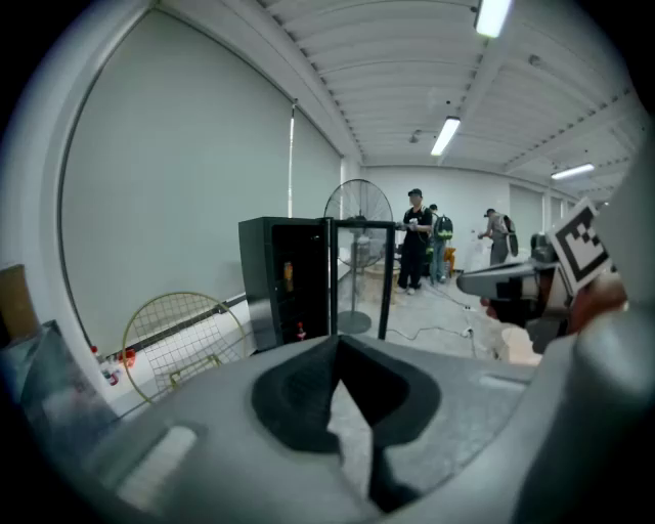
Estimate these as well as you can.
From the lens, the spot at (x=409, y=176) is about 3.3 metres away.
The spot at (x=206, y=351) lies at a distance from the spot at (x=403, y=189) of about 4.3 metres.
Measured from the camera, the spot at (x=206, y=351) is 0.6 metres away.
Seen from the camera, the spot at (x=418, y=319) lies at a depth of 1.5 metres.
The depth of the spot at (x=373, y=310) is 1.0 metres.
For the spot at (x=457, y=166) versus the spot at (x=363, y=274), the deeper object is the spot at (x=457, y=166).
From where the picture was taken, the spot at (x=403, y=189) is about 3.4 metres away.
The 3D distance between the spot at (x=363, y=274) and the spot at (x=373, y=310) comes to 0.3 metres.
